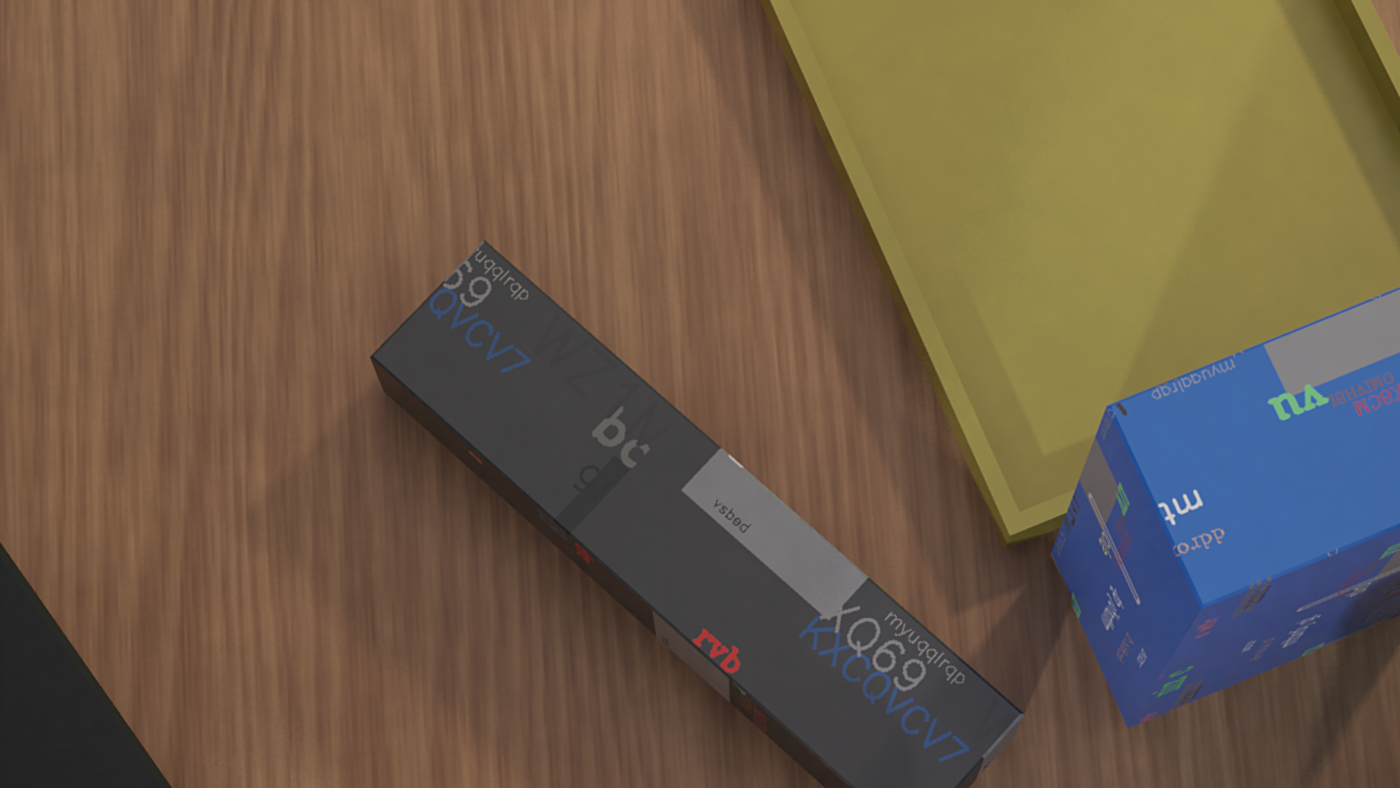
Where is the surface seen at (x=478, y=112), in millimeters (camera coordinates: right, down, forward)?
(-67, -85, 1003)

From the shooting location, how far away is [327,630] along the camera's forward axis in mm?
961

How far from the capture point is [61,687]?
0.95m

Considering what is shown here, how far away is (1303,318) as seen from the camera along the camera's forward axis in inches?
38.50

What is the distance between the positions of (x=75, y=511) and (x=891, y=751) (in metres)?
0.25

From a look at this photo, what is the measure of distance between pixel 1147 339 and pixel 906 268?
0.247 feet

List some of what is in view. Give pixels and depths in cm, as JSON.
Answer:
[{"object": "box", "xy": [688, 538], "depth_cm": 92.7}]

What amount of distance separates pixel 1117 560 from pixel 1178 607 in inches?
2.09

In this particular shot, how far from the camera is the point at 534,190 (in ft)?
3.27

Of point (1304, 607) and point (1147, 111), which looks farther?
point (1147, 111)

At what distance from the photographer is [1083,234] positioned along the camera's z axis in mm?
986

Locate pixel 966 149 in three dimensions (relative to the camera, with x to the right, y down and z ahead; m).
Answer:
(0.080, -0.074, 0.994)

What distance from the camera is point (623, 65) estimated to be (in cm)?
100.7

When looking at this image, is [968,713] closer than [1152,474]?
No

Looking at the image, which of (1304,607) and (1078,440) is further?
(1078,440)

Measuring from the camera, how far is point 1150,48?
3.287ft

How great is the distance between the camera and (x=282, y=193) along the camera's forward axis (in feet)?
3.27

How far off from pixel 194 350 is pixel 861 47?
221mm
